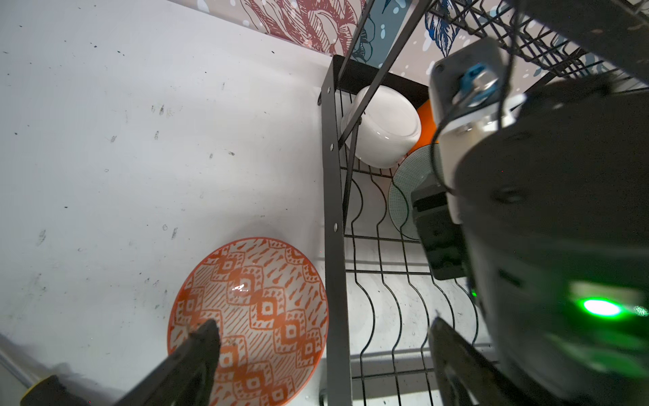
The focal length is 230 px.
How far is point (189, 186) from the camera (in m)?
0.256
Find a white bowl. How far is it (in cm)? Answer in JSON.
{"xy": [390, 124], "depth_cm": 29.7}
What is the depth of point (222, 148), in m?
0.290
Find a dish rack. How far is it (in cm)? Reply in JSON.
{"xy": [386, 296], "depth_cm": 27.5}
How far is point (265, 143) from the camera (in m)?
0.315
